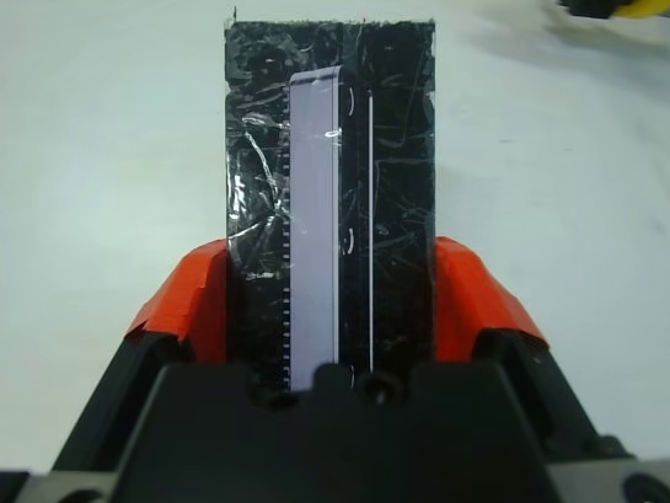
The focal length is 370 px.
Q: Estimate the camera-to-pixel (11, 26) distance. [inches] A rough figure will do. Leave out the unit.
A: 8
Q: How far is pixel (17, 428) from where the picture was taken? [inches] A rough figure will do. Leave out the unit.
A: 4
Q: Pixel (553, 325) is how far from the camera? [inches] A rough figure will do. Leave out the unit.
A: 6
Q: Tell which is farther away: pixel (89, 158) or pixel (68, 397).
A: pixel (89, 158)
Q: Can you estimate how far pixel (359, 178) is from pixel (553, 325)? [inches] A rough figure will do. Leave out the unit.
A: 4
